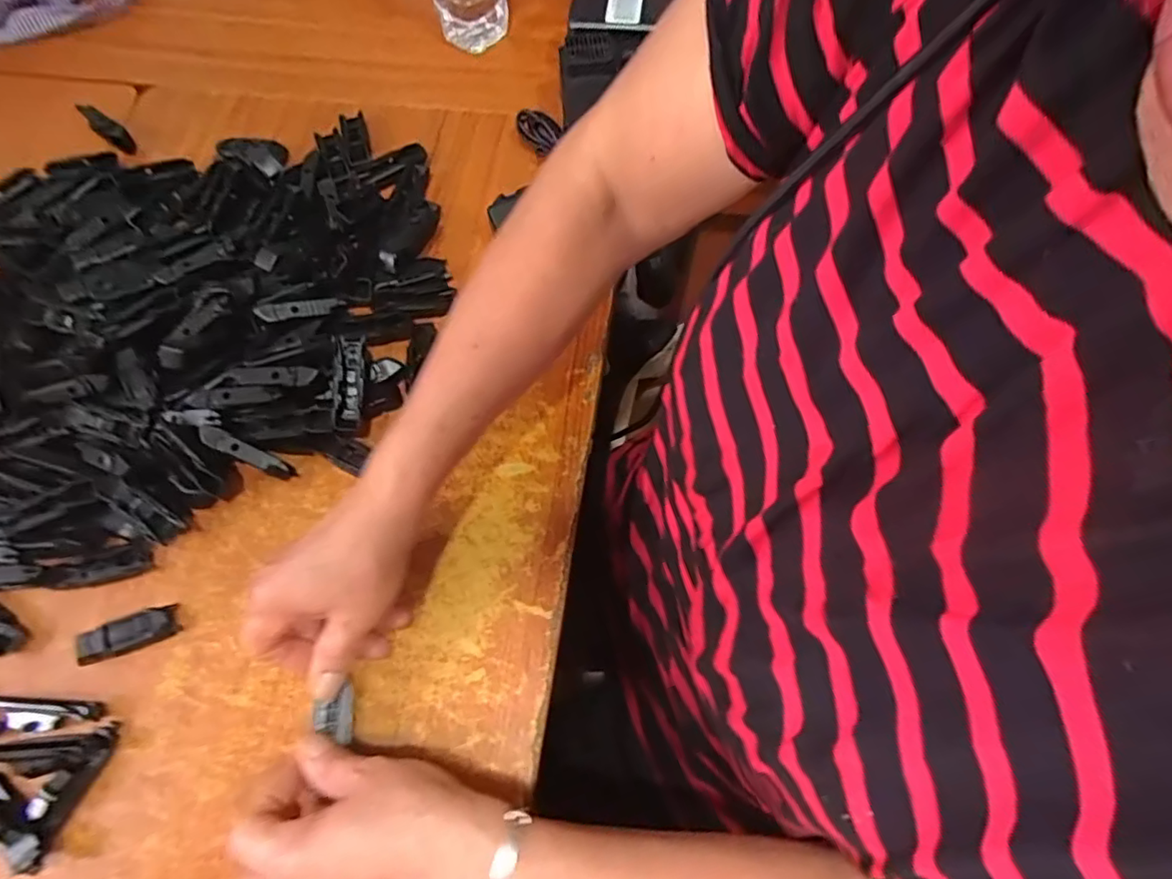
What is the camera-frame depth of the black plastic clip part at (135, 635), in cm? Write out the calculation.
Edges: (75, 653), (180, 617)
Actual size parallel to the image plane ≈ 7.4 cm
Apparent size = sqrt((180 - 75)^2 + (653 - 617)^2) = 111 px
Focal length ≈ 570 px
Depth = focal length * actual size / apparent size = 570 * 7.4 / 111 = 38.0 cm
